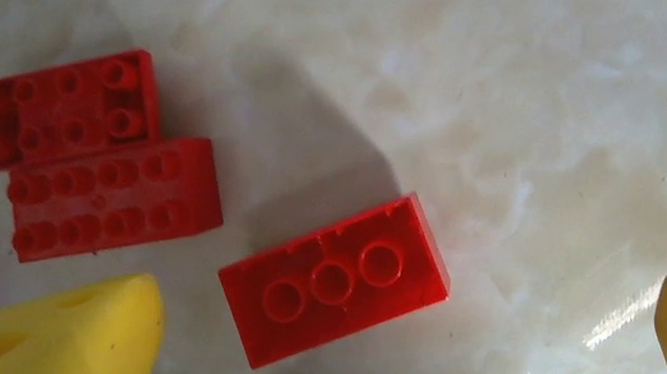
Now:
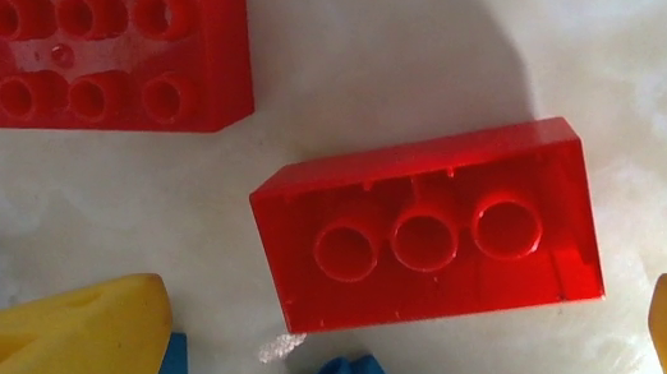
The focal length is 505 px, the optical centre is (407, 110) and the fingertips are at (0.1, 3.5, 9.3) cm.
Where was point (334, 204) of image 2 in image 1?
[273, 268]
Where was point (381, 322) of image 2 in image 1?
[312, 347]
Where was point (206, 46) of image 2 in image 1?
[187, 181]
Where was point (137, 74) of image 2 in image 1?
[144, 205]
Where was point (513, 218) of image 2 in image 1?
[384, 257]
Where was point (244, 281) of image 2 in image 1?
[224, 357]
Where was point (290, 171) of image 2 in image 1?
[246, 256]
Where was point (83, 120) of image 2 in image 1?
[111, 240]
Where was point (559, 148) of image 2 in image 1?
[400, 204]
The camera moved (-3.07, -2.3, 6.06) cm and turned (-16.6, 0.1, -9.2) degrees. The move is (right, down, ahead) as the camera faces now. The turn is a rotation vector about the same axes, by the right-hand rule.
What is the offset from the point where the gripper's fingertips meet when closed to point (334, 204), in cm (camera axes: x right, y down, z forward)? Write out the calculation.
Match in image 1: (273, 268)
Lens distortion: small
Without the rotation = (273, 268) rotated by (16.6, -0.1, 9.2) degrees = (266, 95)
Parallax in y = 95 - 204 = -109 px
Pixels from centre = 95 - 110 = -15 px
Depth = (focal length × move down - pixels from centre × move ahead) / parallax = (505 × (-2.3) - (-15) × 6.06) / (-109) = (-1161.5 - (-90.9)) / (-109) = -1070.6 / (-109) = 9.8 cm
Right of the camera = (x - centre x) × depth / focal length = (334 - 407) × 9.8 / 505 = -1.4 cm
Down from the camera = (y - centre y) × depth / focal length = (204 - 110) × 9.8 / 505 = 1.8 cm
Offset = (right, down, depth) - fingertips = (-1.4, 1.8, 9.8) - (0.1, 3.5, 9.3) = (-1.5, -1.7, 0.5) cm
If I closed now, would that point be between the fingertips? maybe
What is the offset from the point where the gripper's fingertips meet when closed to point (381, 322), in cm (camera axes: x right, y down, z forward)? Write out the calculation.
Match in image 1: (312, 347)
Lens distortion: small
Without the rotation = (312, 347) rotated by (16.6, -0.1, 9.2) degrees = (296, 170)
Parallax in y = 170 - 322 = -152 px
Pixels from centre = 170 - 110 = 60 px
Depth = (focal length × move down - pixels from centre × move ahead) / parallax = (505 × (-2.3) - 60 × 6.06) / (-152) = (-1161.5 - 363.6) / (-152) = -1525.1 / (-152) = 10.0 cm
Right of the camera = (x - centre x) × depth / focal length = (381 - 407) × 10.0 / 505 = -0.5 cm
Down from the camera = (y - centre y) × depth / focal length = (322 - 110) × 10.0 / 505 = 4.2 cm
Offset = (right, down, depth) - fingertips = (-0.5, 4.2, 10.0) - (0.1, 3.5, 9.3) = (-0.6, 0.7, 0.7) cm
If I closed now, would that point be between the fingertips? yes
